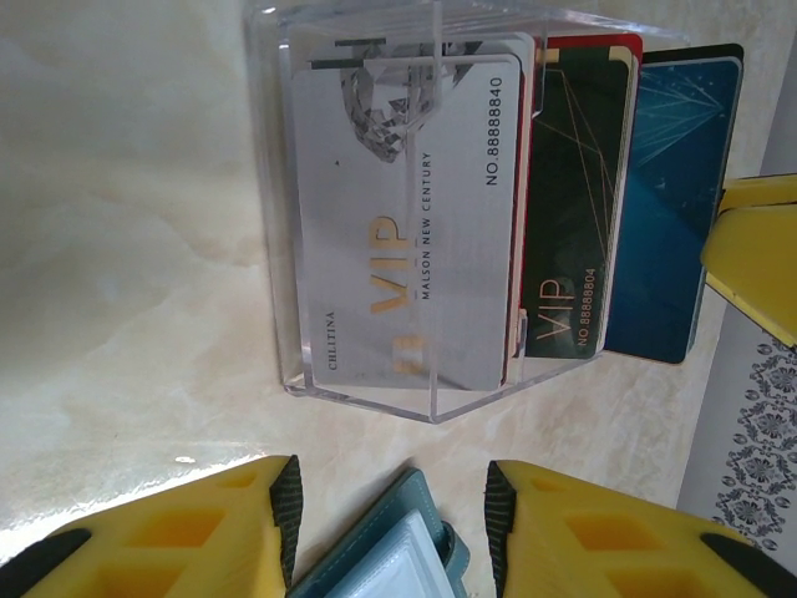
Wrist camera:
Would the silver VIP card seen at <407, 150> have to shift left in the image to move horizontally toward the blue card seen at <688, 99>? no
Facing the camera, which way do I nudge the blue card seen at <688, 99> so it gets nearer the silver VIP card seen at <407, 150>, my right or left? right
